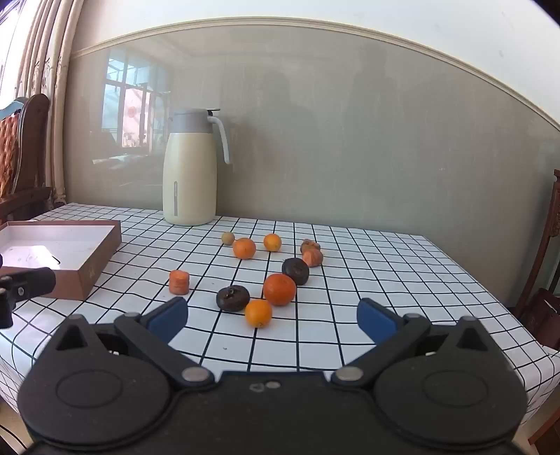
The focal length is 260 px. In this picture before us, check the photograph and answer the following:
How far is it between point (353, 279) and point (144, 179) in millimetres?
629

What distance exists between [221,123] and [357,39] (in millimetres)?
440

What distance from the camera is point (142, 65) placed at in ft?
1.89

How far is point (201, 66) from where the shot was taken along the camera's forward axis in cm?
57.6

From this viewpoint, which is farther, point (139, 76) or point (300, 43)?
point (139, 76)

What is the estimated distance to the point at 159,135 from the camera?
0.65 metres

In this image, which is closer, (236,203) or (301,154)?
(301,154)

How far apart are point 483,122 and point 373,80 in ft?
1.27

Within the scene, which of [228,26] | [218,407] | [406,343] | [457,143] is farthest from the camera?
[457,143]

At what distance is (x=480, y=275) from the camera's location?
709mm

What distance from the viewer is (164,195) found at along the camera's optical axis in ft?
1.87

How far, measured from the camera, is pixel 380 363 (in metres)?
0.06

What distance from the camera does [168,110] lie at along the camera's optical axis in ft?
2.04

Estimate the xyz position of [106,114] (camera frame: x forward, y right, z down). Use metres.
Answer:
(0.626, -0.522, -0.384)

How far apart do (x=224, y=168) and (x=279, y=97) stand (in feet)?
0.77

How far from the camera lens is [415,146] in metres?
0.60

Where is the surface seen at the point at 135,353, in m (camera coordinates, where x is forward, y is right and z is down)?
(0.065, -0.042, 0.035)

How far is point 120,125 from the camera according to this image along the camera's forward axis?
638 millimetres

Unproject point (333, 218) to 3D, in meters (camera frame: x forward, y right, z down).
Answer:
(0.688, 0.161, -0.051)

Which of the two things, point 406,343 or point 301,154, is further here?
point 301,154

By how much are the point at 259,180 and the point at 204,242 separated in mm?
250

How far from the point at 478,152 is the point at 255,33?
2.406ft

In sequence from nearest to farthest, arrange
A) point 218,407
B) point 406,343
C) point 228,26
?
1. point 218,407
2. point 406,343
3. point 228,26
